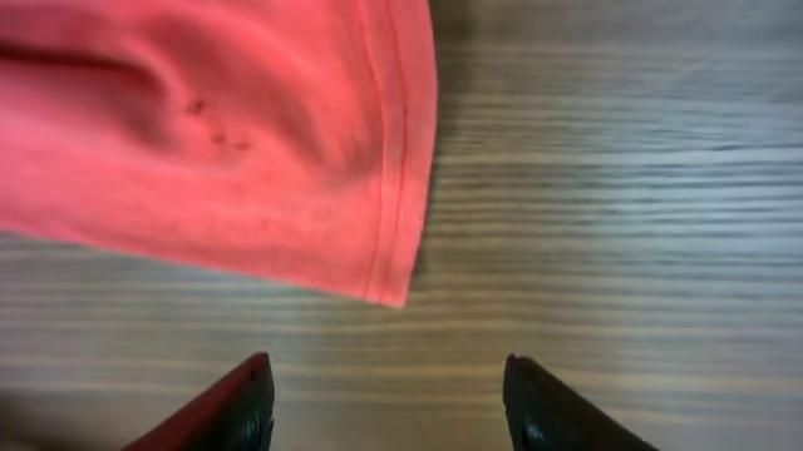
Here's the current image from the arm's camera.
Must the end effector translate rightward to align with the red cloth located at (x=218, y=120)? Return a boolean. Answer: False
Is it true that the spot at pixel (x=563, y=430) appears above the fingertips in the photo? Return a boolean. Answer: False.
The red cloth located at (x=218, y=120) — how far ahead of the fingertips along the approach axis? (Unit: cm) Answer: Looks like 4.3 centimeters.
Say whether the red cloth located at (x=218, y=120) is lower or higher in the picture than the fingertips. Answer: The red cloth located at (x=218, y=120) is higher in the picture.
